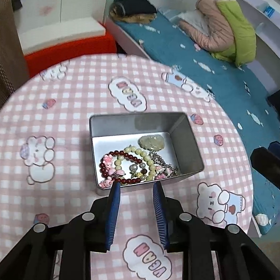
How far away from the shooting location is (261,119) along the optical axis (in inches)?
36.50

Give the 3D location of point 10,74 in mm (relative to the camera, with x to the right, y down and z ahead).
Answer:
(-504, -262, 442)

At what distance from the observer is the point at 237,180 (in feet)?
0.97

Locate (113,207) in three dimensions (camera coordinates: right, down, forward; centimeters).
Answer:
(-1.6, 4.2, 9.4)

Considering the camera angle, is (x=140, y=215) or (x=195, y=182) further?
(x=195, y=182)

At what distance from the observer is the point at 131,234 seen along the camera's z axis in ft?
0.68

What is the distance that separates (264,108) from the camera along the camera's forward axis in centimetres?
101.9

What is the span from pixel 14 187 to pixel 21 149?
0.06 meters

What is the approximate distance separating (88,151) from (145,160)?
0.09m

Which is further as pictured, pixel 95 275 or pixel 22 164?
pixel 22 164

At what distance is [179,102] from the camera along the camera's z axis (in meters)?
0.34

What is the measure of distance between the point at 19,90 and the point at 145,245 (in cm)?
36.6

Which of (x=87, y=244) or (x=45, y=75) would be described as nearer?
(x=87, y=244)

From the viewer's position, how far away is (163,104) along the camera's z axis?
326 mm

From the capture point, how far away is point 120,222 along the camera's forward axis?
8.29 inches

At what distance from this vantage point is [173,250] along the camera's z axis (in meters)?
0.07

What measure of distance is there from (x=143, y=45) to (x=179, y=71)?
28.7cm
